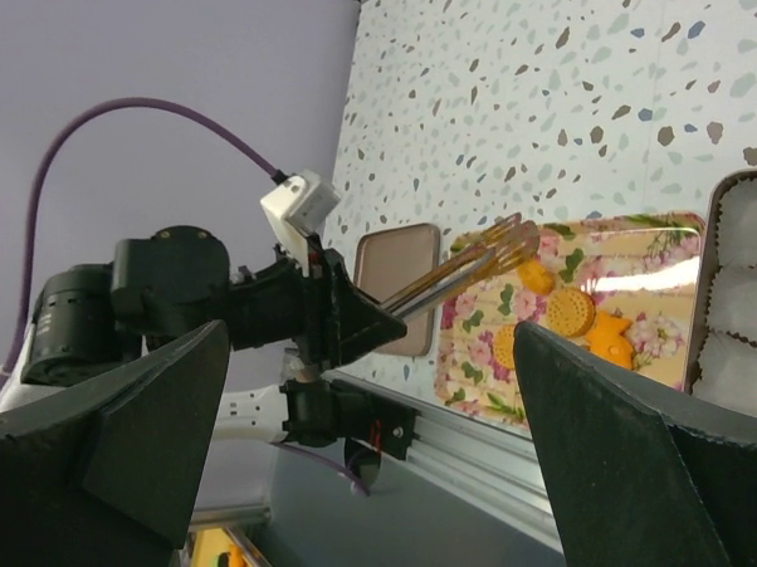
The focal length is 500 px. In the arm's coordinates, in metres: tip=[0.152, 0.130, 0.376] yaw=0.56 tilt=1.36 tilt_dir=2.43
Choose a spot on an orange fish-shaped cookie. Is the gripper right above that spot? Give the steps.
Orange fish-shaped cookie: pixel (606, 341)
Spot straight below the gripper: right of the picture
Gap right in the picture ≈ -0.112 m
Gap up in the picture ≈ 0.055 m
Picture right, in the arm's axes = (cos(yaw), sin(yaw)) = (cos(0.56), sin(0.56)) = (0.847, 0.531)
Picture up, in the arm's axes = (-sin(yaw), cos(yaw)) = (-0.531, 0.847)
Move = gap right * picture right + gap up * picture up = -0.112 * (0.847, 0.531) + 0.055 * (-0.531, 0.847) = (-0.124, -0.013) m
Goal = tip + move = (0.152, 0.130) + (-0.124, -0.013) = (0.028, 0.117) m
Distance to move = sqrt((-0.124)^2 + (-0.013)^2) = 0.125 m
Lined up (within 0.02 m)? 0.125 >= 0.02, so no
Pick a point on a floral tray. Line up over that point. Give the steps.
Floral tray: pixel (636, 262)
Spot straight below the gripper: right of the picture
Gap right in the picture ≈ -0.081 m
Gap up in the picture ≈ 0.125 m
Picture right, in the arm's axes = (cos(yaw), sin(yaw)) = (cos(0.56), sin(0.56)) = (0.847, 0.531)
Picture up, in the arm's axes = (-sin(yaw), cos(yaw)) = (-0.531, 0.847)
Move = gap right * picture right + gap up * picture up = -0.081 * (0.847, 0.531) + 0.125 * (-0.531, 0.847) = (-0.135, 0.063) m
Goal = tip + move = (0.152, 0.130) + (-0.135, 0.063) = (0.017, 0.193) m
Distance to move = sqrt((-0.135)^2 + 0.063^2) = 0.149 m
Lined up before moving (within 0.02 m)? 0.149 >= 0.02, so no
